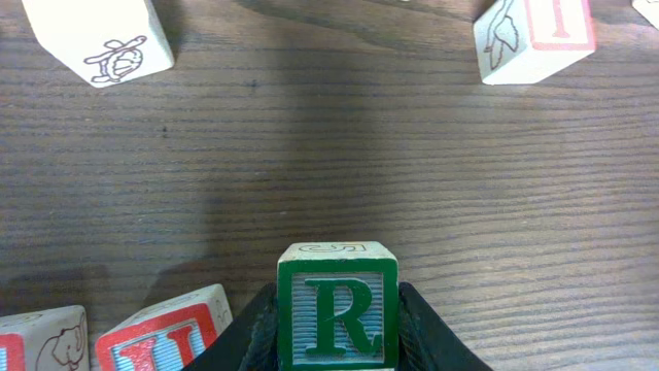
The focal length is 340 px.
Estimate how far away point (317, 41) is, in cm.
14.0
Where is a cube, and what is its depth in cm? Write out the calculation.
Pixel: (337, 276)
Endpoints: (279, 306), (398, 305)
Size in pixels = √((398 - 279)² + (306 - 305)²) = 119 px
Real size ≈ 2.8 cm
Distance = focal length × real size / size in pixels = 340 × 2.8 / 119 = 8.0 cm
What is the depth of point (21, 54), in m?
0.118
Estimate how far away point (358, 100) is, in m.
0.140
